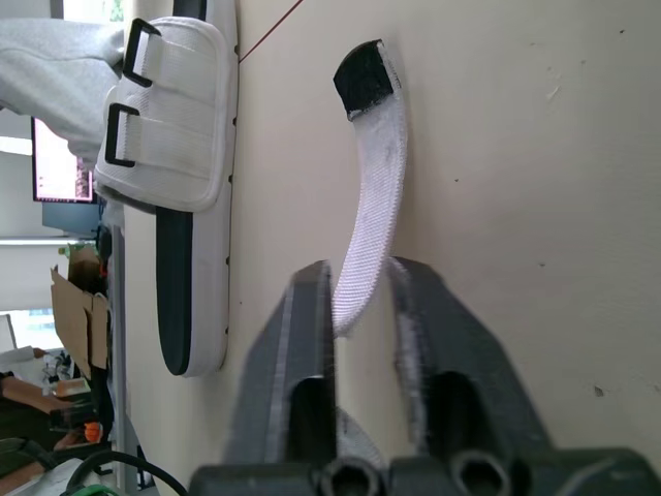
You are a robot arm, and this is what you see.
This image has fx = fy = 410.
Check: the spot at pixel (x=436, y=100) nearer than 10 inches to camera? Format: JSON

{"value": true}

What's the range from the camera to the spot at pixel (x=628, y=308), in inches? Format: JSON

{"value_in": 2.9}

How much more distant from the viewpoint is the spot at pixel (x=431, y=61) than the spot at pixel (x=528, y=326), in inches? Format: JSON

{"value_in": 0.9}

